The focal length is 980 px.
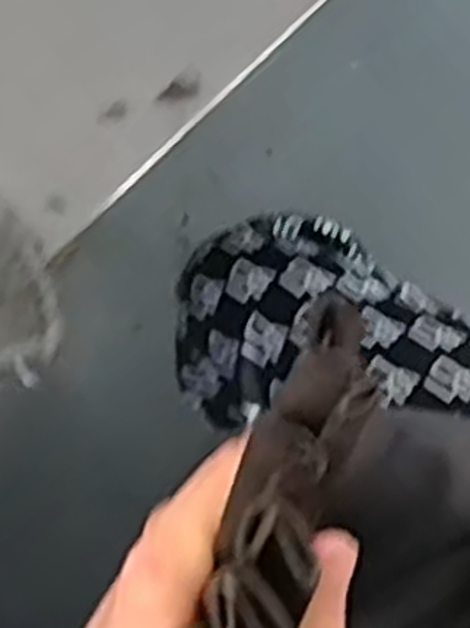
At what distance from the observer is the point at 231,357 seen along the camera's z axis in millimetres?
577

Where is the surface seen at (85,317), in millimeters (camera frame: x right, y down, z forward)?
(-179, 0, 1237)

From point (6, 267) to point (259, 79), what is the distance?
1.031 metres

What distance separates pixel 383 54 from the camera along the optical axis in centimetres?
123.0

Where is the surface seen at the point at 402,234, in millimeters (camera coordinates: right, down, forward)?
(227, -108, 1311)

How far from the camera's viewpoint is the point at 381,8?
1.202m

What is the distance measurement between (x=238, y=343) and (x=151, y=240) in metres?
0.679

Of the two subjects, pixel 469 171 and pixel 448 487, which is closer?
pixel 448 487

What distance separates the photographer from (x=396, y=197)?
1.294 metres

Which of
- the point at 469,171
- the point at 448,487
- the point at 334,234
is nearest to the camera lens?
the point at 448,487

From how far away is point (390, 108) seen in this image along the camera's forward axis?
125.6cm

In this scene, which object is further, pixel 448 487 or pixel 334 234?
pixel 334 234

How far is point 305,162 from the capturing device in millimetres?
1279

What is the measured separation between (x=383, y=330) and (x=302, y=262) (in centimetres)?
6.6

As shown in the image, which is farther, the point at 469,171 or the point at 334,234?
the point at 469,171

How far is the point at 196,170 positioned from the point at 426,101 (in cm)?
31.6

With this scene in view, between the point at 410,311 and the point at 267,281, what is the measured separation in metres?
0.084

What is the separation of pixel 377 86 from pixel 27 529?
0.692 metres

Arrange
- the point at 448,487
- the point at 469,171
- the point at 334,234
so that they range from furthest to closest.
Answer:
the point at 469,171
the point at 334,234
the point at 448,487

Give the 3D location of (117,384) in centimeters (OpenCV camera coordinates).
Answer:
(-14.2, 8.3, 126.2)

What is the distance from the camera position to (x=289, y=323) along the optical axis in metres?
0.554

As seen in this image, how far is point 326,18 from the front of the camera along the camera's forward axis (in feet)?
3.974

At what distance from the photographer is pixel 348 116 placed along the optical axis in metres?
1.267
